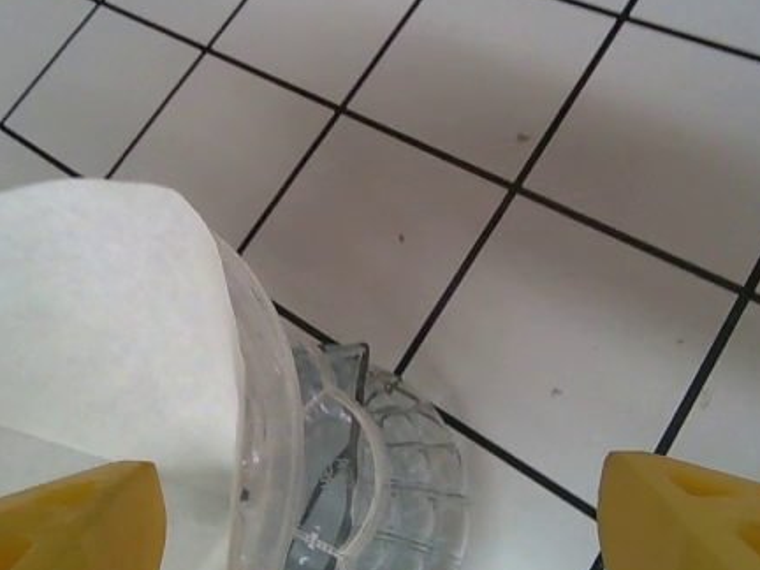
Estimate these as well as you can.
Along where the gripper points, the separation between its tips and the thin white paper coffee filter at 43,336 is 4.2 cm.
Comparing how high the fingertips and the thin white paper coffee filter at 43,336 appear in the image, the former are lower.
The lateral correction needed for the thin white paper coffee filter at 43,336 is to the left.
